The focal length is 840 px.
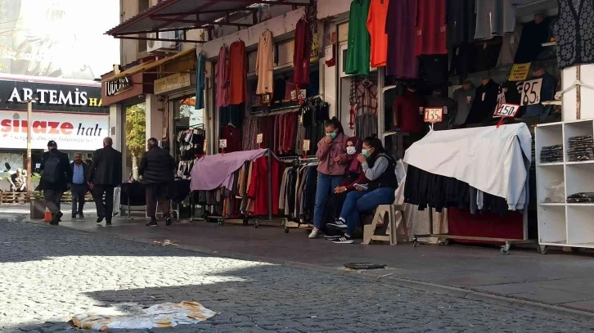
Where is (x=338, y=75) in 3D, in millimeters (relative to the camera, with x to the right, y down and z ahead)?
(776, -1705, 15703)

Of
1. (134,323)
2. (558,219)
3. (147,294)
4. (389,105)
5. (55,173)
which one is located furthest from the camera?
(55,173)

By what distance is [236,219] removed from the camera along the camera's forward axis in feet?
59.5

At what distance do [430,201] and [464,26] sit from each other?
282 cm

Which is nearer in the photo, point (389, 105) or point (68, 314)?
point (68, 314)

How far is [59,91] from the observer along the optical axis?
47250mm

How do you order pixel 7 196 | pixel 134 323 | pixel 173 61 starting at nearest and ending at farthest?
pixel 134 323 < pixel 173 61 < pixel 7 196

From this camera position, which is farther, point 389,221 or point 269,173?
point 269,173

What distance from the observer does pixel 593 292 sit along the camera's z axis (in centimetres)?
739

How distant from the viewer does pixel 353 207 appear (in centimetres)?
1302

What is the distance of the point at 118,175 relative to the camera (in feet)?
62.7

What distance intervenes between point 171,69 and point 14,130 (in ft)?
82.8

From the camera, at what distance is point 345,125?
51.0 ft

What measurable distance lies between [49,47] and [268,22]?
42524mm

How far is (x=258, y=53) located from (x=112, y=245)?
20.5 feet

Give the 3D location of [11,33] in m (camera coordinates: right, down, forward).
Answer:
(-15.93, -7.45, 46.72)

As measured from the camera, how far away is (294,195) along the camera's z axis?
15.3 meters

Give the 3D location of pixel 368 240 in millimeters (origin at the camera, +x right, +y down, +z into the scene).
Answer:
(1085, 1116, 12672)

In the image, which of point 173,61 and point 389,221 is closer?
point 389,221

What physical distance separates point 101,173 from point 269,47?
484 centimetres

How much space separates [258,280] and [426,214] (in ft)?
15.7

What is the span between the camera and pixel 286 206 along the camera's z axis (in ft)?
50.7

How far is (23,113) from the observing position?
150ft
